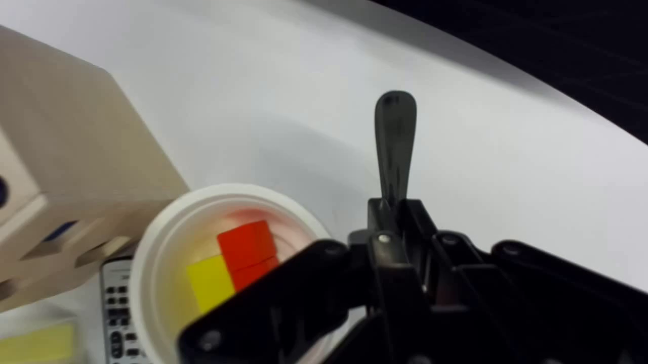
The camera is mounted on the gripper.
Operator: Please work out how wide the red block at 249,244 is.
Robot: My estimate is 4.0 centimeters.
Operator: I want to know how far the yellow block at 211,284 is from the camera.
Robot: Maybe 27.2 centimeters.
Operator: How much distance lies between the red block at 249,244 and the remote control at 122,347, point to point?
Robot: Roughly 13.6 centimeters.
